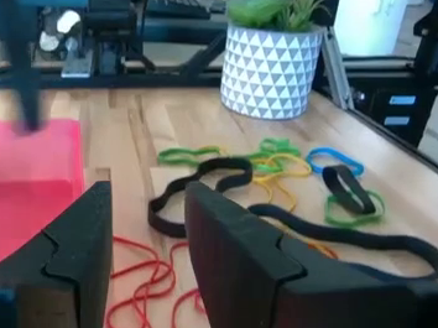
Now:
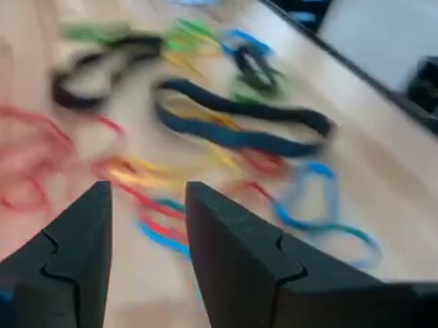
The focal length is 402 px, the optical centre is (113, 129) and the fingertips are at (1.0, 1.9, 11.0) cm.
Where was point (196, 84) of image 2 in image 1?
[287, 210]
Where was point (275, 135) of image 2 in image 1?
[377, 268]
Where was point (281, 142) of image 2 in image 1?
[384, 276]
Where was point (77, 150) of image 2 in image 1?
[176, 278]
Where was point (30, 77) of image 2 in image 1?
[129, 204]
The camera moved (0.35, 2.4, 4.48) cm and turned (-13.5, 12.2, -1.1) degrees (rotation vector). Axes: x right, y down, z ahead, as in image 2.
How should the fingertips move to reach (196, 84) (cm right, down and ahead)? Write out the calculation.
Match in image 1: (287, 210)
Lens distortion: small
Without the rotation = (287, 210) rotated by (13.5, -12.2, 1.1) degrees = (190, 114)
Disparity in y = 114 - 84 = 30 px
Pixels from centre = 114 - 129 = -15 px
Depth = (focal length × move down - pixels from centre × move ahead) / disparity = (402 × 2.4 - (-15) × 4.48) / 30 = (964.8 - (-67.2)) / 30 = 1032 / 30 = 34.4 cm
Right of the camera = (x - centre x) × depth / focal length = (196 - 113) × 34.4 / 402 = 7.1 cm
Down from the camera = (y - centre y) × depth / focal length = (84 - 129) × 34.4 / 402 = -3.9 cm
Offset = (right, down, depth) - fingertips = (7.1, -3.9, 34.4) - (1.0, 1.9, 11.0) = (6.1, -5.8, 23.4) cm
Would closing now pinch that exact spot? no
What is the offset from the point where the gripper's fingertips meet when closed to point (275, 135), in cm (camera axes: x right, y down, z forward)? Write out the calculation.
Match in image 1: (377, 268)
Lens distortion: small
Without the rotation = (377, 268) rotated by (13.5, -12.2, 1.1) degrees = (257, 163)
Disparity in y = 163 - 135 = 28 px
Pixels from centre = 163 - 129 = 34 px
Depth = (focal length × move down - pixels from centre × move ahead) / disparity = (402 × 2.4 - 34 × 4.48) / 28 = (964.8 - 152.32) / 28 = 812.48 / 28 = 29.0 cm
Right of the camera = (x - centre x) × depth / focal length = (275 - 113) × 29.0 / 402 = 11.7 cm
Down from the camera = (y - centre y) × depth / focal length = (135 - 129) × 29.0 / 402 = 0.4 cm
Offset = (right, down, depth) - fingertips = (11.7, 0.4, 29.0) - (1.0, 1.9, 11.0) = (10.7, -1.5, 18.0) cm
Would closing now pinch that exact spot? no
